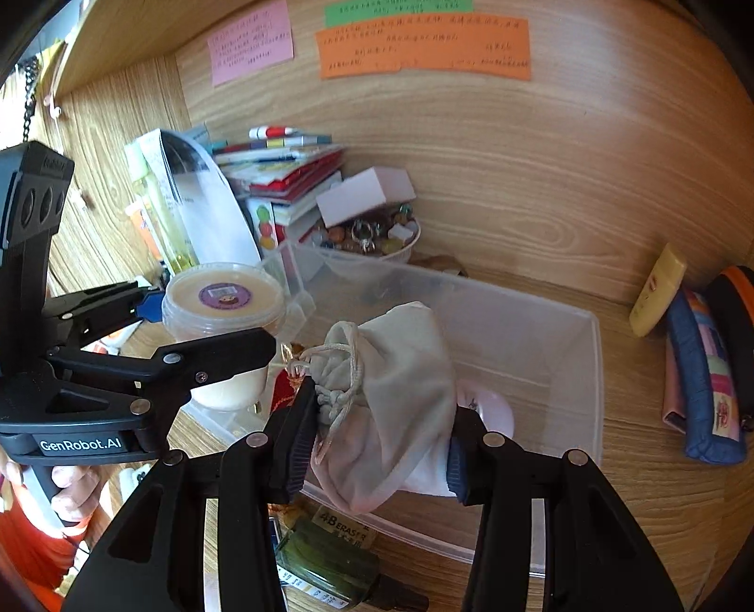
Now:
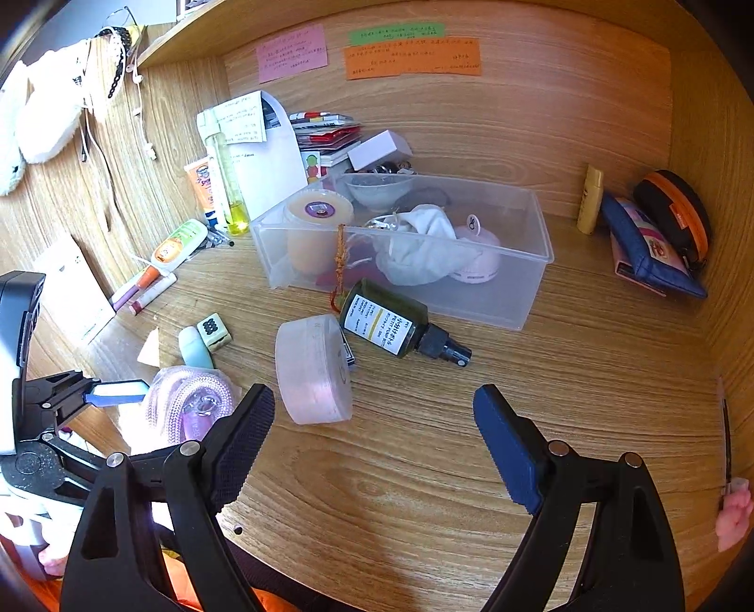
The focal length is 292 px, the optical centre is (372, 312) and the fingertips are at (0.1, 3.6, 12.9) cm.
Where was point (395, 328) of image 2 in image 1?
[331, 600]
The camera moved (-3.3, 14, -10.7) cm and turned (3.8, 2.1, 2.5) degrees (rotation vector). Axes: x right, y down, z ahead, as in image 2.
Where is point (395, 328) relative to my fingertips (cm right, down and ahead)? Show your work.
Same point in image 1: (331, 600)
Lens distortion: too large to triangulate
Depth ≈ 18.7 cm
Right of the camera = (x - centre x) * depth / focal length = (395 - 372) * 18.7 / 292 = 1.5 cm
Down from the camera = (y - centre y) * depth / focal length = (328 - 312) * 18.7 / 292 = 1.0 cm
From the fingertips = (right, down, depth) - fingertips = (1.5, 1.0, 18.7) - (0.1, 3.6, 12.9) = (1.4, -2.6, 5.8) cm
Between the fingers? no
